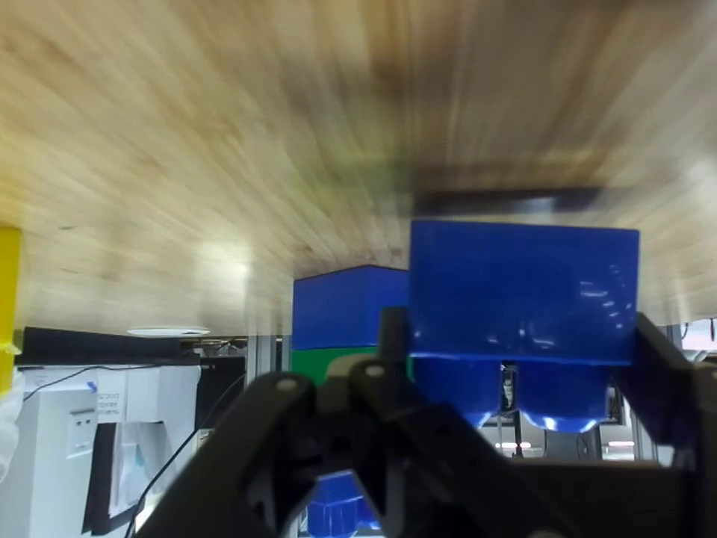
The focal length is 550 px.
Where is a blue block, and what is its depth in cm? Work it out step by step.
Pixel: (523, 290)
Edge pixels: (409, 288), (635, 298)
Apparent size = sqrt((635 - 409)^2 + (298 - 288)^2) = 226 px
Actual size ≈ 6.0 cm
Distance = focal length * actual size / apparent size = 550 * 6.0 / 226 = 14.6 cm
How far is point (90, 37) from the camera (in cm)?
7.4
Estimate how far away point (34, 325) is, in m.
0.560
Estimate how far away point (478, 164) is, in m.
0.127
